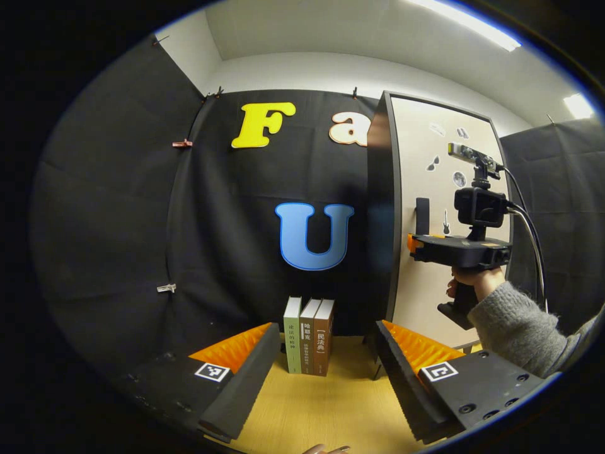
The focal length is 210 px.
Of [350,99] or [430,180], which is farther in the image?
[350,99]

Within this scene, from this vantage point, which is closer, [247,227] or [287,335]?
[287,335]

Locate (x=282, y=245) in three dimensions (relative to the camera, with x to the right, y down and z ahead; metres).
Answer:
(-0.086, 0.087, 0.829)

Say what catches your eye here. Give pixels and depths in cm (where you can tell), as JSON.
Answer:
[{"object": "grey sleeve", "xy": [523, 328]}, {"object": "wooden desk", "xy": [334, 410]}, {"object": "handle", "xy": [422, 215], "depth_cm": 36.2}]

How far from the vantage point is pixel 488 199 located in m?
0.182

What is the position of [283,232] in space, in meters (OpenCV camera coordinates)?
(-0.077, 0.025, 0.832)

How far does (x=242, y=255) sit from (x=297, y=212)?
307 millimetres

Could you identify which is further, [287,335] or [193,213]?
[193,213]

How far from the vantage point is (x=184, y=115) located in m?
0.746

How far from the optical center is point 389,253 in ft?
1.397

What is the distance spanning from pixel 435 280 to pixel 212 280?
84.5 cm

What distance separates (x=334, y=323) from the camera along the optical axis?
2.681 feet

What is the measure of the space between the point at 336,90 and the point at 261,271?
1.156 m

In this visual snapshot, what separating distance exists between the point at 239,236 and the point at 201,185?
1.048ft

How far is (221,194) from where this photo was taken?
0.816m

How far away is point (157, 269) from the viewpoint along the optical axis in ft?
2.271

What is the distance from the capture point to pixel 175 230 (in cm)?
77.5

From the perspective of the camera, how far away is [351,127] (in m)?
0.858
